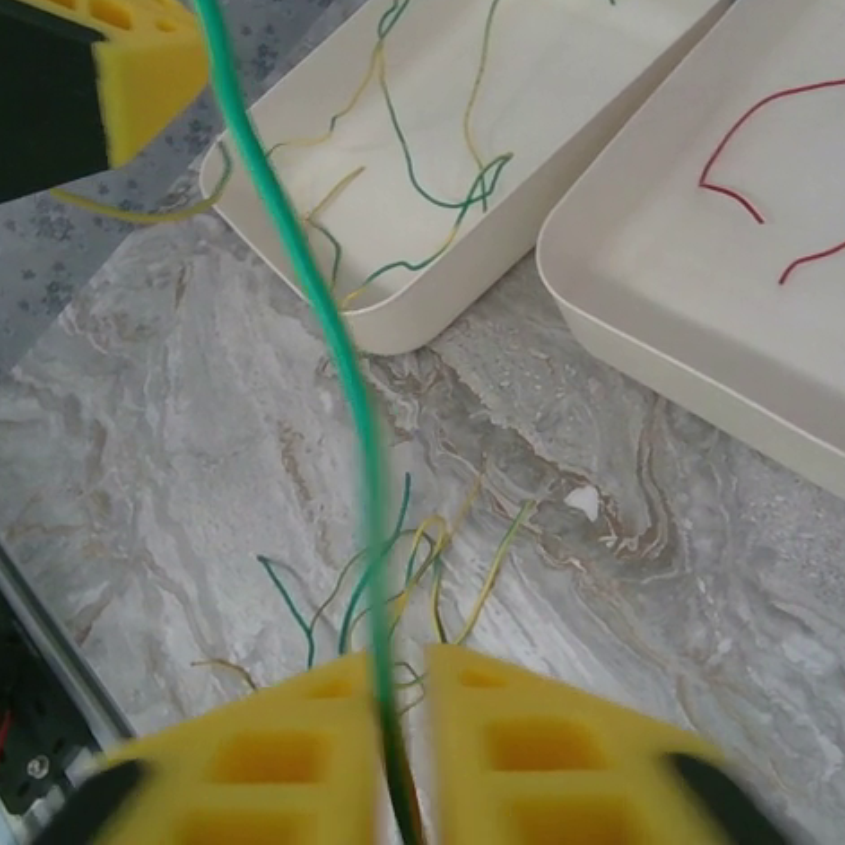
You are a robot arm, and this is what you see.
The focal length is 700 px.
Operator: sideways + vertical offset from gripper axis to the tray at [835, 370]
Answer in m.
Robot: right by 0.243 m / down by 0.070 m
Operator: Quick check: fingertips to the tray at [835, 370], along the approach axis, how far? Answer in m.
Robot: approx. 0.289 m
